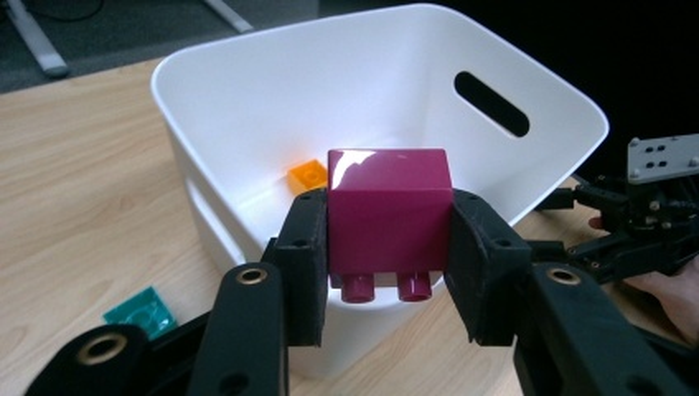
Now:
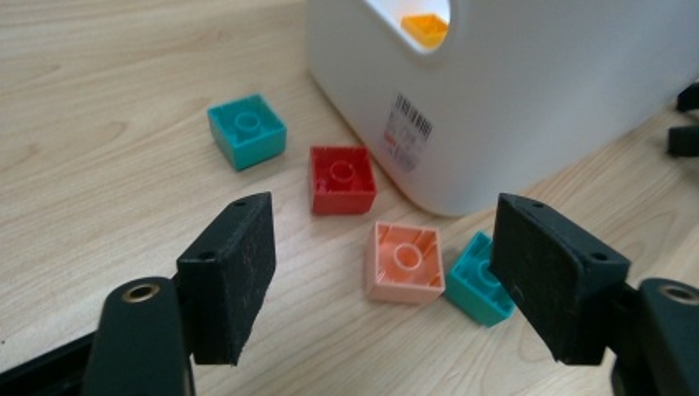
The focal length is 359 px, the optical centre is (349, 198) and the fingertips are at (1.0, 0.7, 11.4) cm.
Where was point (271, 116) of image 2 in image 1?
[163, 306]
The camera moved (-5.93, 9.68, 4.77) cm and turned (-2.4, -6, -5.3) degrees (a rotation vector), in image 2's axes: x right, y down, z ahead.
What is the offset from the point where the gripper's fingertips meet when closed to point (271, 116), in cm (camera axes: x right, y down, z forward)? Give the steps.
Same point in image 1: (163, 306)
Lens distortion: small
Without the rotation = (163, 306) rotated by (2.4, 6, 5.3) degrees = (202, 270)
Parallax in y = 270 - 116 = 154 px
Pixels from centre = 270 - 198 = 72 px
Depth = (focal length * move down - pixels from centre * move ahead) / parallax = (359 * 9.68 - 72 * 4.77) / 154 = (3475.12 - 343.44) / 154 = 3131.68 / 154 = 20.3 cm
Right of the camera = (x - centre x) * depth / focal length = (271 - 349) * 20.3 / 359 = -4.4 cm
Down from the camera = (y - centre y) * depth / focal length = (116 - 198) * 20.3 / 359 = -4.6 cm
Offset = (right, down, depth) - fingertips = (-4.4, -4.6, 20.3) - (1.0, 0.7, 11.4) = (-5.4, -5.3, 8.9) cm
Between the fingers? no
